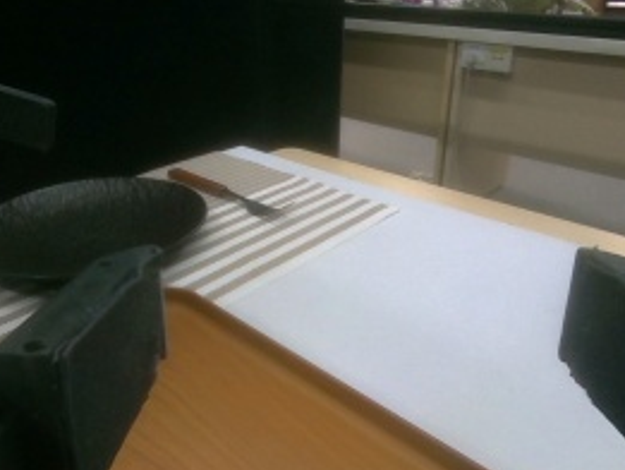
estimated 3D distance, the tray at <267, 430> to the dark plate at <80, 224>: 0.300 meters
straight-line distance pixel <556, 396> to pixel <504, 380>: 0.030 meters
the tray at <267, 430> distance from viewpoint: 0.276 meters
the dark plate at <80, 224> vs pixel <413, 147> nearer: the dark plate at <80, 224>
farthest of pixel <556, 396> and pixel <482, 221>: pixel <482, 221>
pixel <496, 332> observed depth: 0.363 meters
range pixel <561, 70> to pixel <413, 147>: 0.397 meters
pixel <561, 70> depth: 1.007 meters
